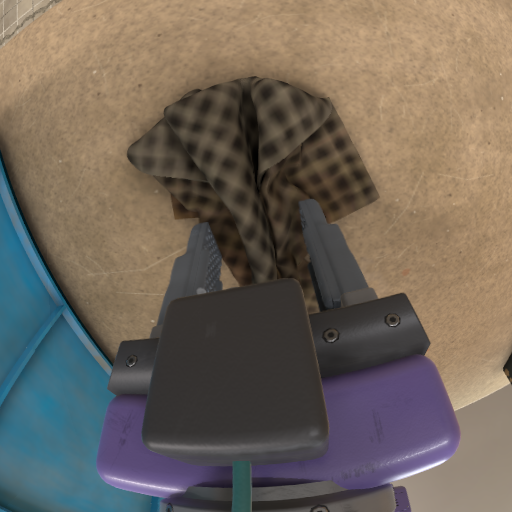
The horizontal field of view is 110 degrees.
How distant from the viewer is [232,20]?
10.6 centimetres

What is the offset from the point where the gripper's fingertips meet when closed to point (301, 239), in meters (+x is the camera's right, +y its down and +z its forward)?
(0.027, 0.005, 0.006)

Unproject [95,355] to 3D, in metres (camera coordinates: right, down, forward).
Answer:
(-0.158, 0.098, 0.216)

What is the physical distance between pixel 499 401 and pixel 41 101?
1.993m

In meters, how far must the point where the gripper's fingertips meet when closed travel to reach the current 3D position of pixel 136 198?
0.082

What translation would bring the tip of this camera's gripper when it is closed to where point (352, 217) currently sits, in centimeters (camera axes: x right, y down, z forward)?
(6.2, -1.0, 0.7)

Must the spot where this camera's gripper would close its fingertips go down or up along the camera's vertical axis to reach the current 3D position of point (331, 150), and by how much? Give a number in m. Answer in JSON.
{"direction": "up", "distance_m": 0.046}

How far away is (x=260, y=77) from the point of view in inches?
4.88

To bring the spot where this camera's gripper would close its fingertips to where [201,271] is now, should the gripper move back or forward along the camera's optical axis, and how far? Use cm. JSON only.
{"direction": "back", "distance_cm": 3.9}

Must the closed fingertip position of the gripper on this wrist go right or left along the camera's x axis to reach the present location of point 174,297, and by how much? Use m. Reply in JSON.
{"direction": "left", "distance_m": 0.035}

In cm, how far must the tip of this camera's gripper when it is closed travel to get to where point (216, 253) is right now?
2.8

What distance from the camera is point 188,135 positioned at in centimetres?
11.7

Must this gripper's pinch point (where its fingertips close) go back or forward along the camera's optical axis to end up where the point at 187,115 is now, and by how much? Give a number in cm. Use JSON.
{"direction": "back", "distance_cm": 4.7}

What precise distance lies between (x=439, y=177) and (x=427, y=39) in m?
0.096

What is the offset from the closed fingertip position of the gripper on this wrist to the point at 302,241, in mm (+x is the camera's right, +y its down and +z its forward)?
(28, 6, 7)

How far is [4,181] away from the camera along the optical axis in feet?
0.430

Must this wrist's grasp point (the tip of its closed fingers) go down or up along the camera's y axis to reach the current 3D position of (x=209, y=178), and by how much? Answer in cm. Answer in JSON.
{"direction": "up", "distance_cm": 2.3}

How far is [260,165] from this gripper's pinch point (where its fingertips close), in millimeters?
44

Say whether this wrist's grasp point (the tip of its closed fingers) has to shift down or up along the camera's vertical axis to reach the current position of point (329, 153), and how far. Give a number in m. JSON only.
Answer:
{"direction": "up", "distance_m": 0.045}

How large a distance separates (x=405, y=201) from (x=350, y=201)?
42mm
